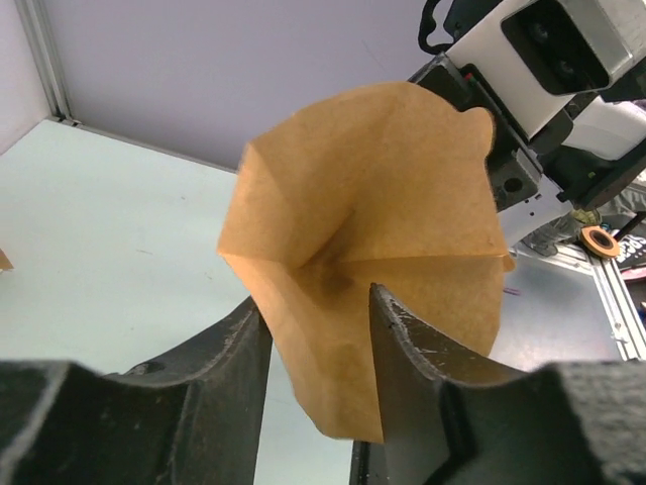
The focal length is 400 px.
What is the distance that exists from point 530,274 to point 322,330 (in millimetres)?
843

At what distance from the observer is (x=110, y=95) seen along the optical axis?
801 millimetres

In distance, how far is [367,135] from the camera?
0.135 m

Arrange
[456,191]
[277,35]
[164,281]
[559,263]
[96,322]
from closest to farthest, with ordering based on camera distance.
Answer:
[456,191] < [96,322] < [164,281] < [277,35] < [559,263]

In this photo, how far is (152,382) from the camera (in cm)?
6.2

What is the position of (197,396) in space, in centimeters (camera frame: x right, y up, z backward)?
(-2.1, -2.4, -6.2)

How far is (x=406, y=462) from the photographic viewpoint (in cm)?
8.8

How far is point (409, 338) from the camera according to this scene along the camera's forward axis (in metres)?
0.093

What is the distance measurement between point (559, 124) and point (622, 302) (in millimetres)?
800

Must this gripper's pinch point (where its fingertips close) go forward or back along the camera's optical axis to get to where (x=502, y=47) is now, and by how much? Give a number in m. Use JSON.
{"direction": "forward", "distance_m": 0.025}

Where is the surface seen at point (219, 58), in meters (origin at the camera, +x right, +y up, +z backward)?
(-0.195, 0.341, -0.714)

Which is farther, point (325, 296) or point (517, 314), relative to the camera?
point (517, 314)

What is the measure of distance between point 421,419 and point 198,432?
40mm

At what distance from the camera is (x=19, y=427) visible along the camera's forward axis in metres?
0.032

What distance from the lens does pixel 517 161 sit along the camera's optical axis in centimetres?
17.7

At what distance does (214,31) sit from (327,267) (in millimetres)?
676

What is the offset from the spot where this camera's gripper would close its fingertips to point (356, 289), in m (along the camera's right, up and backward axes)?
(0.014, 0.000, -0.008)

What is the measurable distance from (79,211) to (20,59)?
30.8 centimetres

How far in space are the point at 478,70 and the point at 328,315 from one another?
134 millimetres

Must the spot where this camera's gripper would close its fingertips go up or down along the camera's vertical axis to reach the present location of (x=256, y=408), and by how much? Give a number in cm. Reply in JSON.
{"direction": "down", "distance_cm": 3.0}

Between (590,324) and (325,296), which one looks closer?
(325,296)

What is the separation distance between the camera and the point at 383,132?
13.7cm

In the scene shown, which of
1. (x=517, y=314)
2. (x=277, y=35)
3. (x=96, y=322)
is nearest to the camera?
(x=96, y=322)

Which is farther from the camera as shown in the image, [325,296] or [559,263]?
[559,263]

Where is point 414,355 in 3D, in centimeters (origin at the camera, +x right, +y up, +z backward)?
(1.9, -2.3, -8.4)

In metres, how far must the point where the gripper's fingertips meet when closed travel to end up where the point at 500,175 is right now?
0.103

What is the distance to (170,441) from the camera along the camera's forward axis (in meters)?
0.057
